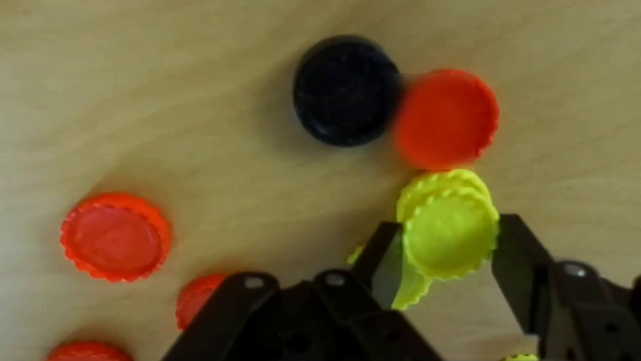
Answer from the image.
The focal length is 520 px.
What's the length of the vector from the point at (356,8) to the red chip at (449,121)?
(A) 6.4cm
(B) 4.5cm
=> B
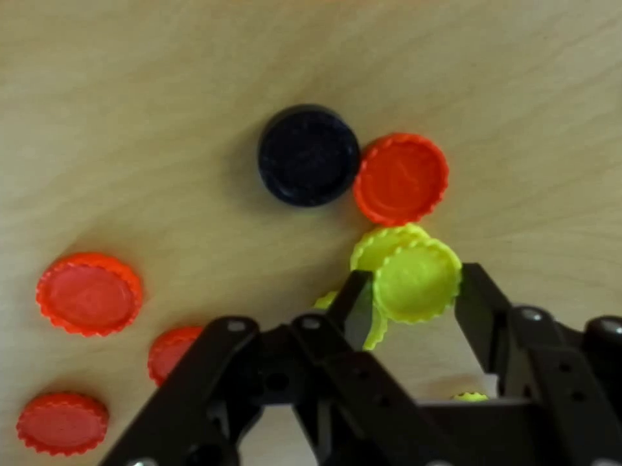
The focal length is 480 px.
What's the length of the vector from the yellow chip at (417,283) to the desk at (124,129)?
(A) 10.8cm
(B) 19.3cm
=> A
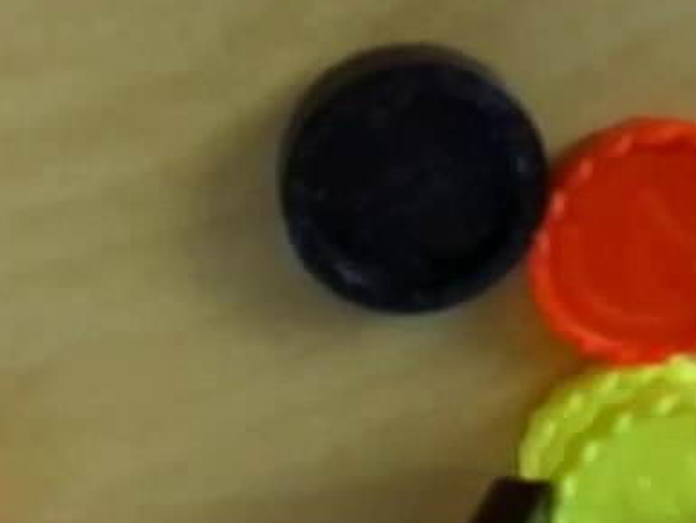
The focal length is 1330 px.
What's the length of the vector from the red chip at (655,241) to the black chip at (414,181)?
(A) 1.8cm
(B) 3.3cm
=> B
